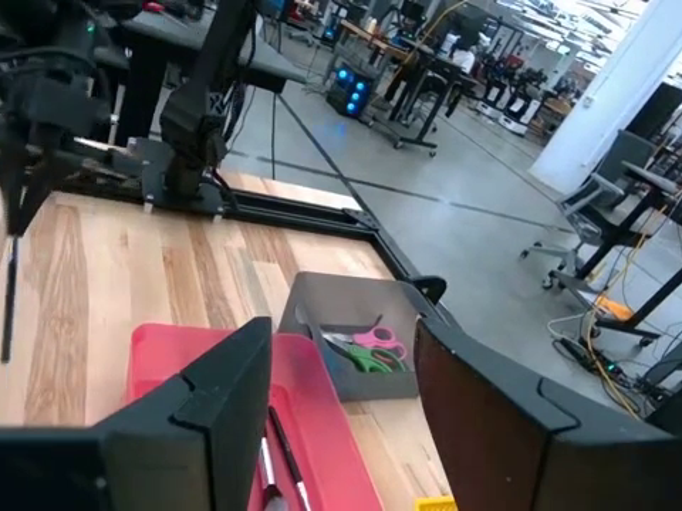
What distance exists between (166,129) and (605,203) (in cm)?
369.9

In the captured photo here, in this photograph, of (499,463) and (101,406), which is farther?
(101,406)

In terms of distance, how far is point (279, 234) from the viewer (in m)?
0.77

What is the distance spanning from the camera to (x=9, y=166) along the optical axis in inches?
14.19

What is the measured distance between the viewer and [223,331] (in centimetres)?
43.6

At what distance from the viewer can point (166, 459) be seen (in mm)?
46

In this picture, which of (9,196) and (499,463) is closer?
(499,463)

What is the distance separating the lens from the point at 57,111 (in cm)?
34.1

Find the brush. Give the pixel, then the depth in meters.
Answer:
(9, 305), 0.413 meters

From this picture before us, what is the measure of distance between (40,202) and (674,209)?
10.922ft

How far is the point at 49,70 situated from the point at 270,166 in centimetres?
301.5

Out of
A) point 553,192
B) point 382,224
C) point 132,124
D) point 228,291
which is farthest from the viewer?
point 553,192

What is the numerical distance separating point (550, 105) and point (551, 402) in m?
6.77

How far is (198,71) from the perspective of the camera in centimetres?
61.6

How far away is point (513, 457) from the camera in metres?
0.07

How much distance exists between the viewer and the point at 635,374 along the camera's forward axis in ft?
10.14

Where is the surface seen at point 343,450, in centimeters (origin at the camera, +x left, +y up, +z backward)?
(-0.1, -17.1, -40.6)

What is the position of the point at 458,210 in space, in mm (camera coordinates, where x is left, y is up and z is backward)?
(-1047, 404, -4294)
